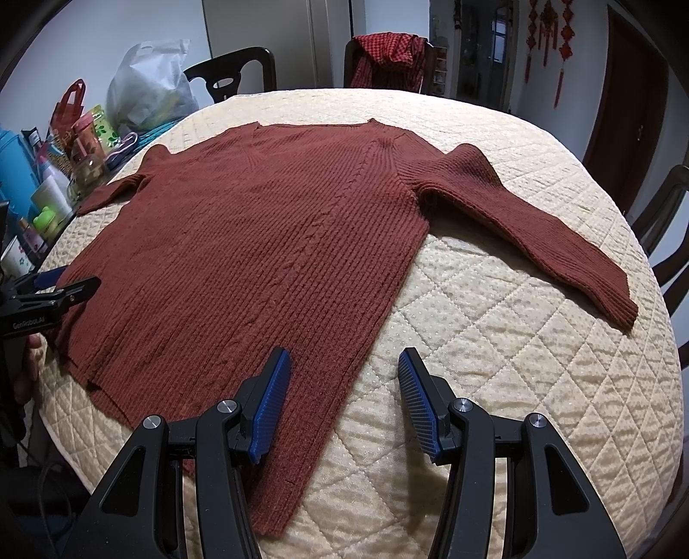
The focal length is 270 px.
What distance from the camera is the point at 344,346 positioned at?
12.0 cm

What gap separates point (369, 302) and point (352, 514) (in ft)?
0.334

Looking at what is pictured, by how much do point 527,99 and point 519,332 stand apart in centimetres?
337.3

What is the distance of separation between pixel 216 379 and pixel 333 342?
0.199 ft

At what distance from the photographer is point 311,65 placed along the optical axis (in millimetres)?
819

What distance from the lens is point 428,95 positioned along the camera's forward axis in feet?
2.586

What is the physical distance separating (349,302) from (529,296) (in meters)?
0.110

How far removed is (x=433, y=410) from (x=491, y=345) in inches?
2.63

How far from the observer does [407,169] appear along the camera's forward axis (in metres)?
0.196

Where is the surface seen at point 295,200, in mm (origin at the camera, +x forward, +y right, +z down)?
(194, -35, -68)

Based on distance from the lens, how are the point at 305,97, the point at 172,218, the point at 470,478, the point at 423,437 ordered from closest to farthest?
the point at 470,478, the point at 423,437, the point at 172,218, the point at 305,97

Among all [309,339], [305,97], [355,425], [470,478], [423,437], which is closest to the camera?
[470,478]

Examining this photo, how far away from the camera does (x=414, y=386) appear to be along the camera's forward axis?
8.9 cm

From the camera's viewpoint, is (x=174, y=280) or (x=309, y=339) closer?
(x=309, y=339)

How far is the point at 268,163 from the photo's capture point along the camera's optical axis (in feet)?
0.802

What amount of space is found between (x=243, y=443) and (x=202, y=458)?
1.5 centimetres

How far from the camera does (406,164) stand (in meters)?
0.204

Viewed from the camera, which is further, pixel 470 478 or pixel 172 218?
pixel 172 218

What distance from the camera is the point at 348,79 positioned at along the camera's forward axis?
862mm

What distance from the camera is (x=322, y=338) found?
12.4cm

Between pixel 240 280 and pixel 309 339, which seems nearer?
pixel 309 339

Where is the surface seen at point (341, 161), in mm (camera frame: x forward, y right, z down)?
(229, 1, -120)

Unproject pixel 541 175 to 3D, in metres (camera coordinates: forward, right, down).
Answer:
(0.225, 0.239, -0.135)
